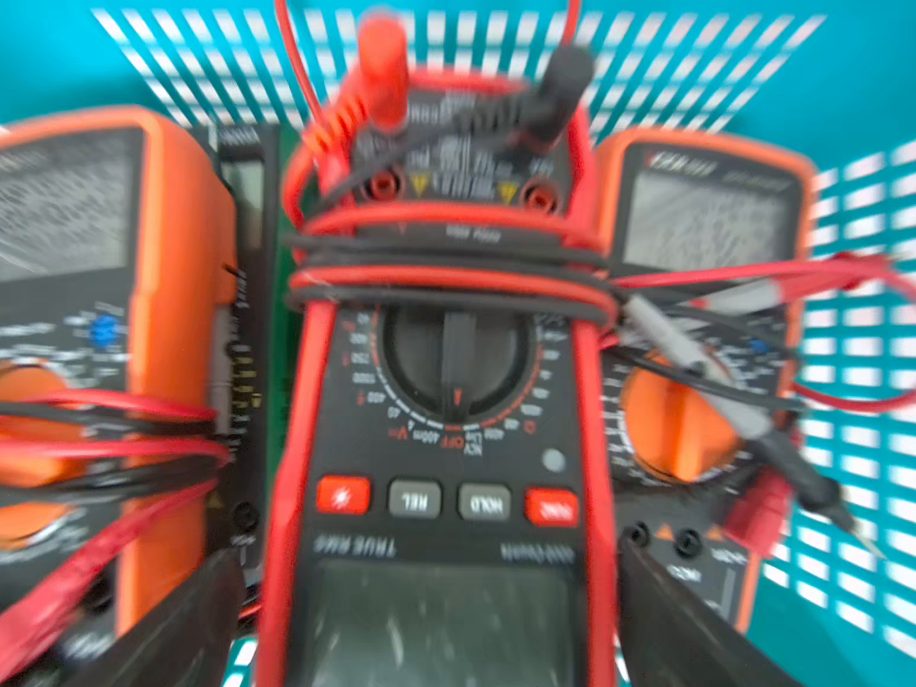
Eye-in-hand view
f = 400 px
The three-part move needed to put the fingertips on the multimeter seen at column 703, row 200 is 10 centimeters right, 7 centimeters up and 8 centimeters forward.
To line the gripper up with the teal basket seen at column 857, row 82 in its own frame, it must move 10 centimeters up.
For alignment with the teal basket, the direction of travel is right.
The approach-axis offset between the TCP and the teal basket is 10 centimeters.
